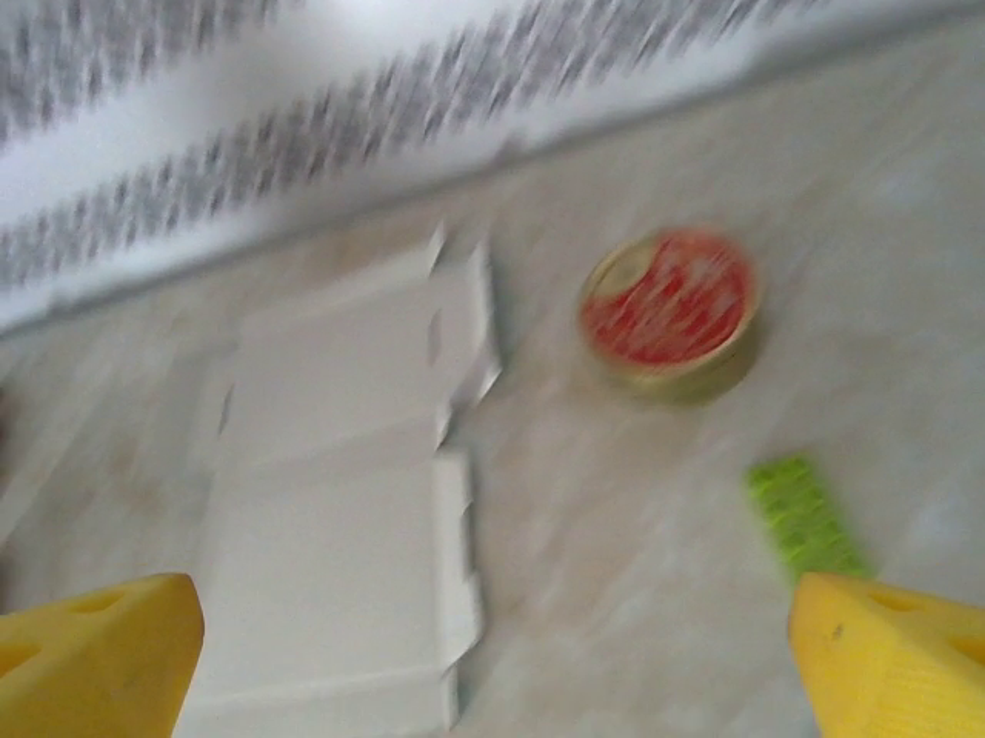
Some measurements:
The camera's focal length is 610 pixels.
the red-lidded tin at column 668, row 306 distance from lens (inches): 12.7
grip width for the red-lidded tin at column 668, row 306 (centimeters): 9.3
